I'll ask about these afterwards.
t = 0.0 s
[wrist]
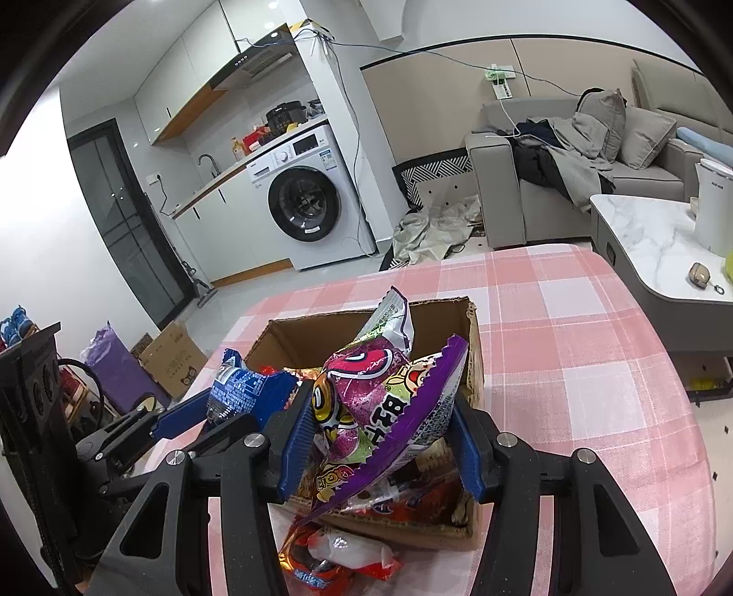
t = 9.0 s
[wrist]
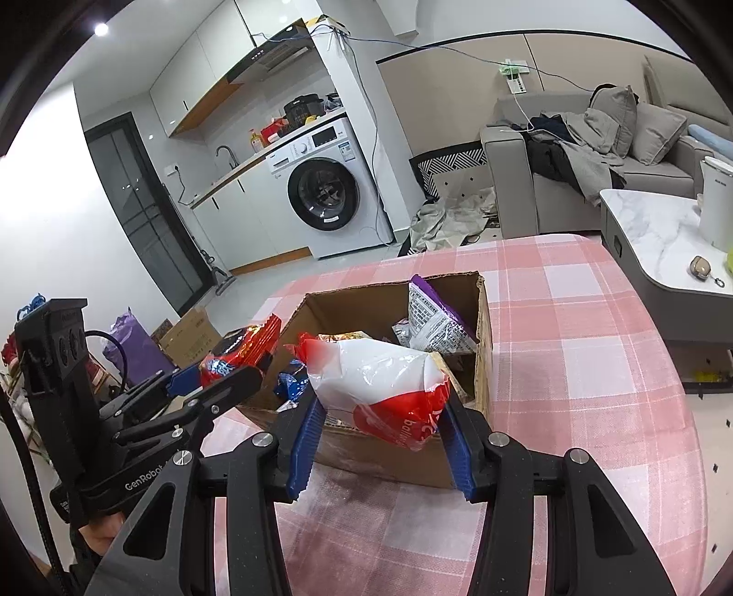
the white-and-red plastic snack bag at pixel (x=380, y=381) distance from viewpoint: 93 mm.
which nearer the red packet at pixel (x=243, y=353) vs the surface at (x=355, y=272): The red packet at pixel (x=243, y=353).
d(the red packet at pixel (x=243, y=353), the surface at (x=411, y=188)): 1811 mm.
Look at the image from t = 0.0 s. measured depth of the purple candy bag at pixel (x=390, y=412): 89 mm.
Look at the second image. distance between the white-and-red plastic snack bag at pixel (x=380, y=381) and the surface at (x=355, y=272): 483 mm.
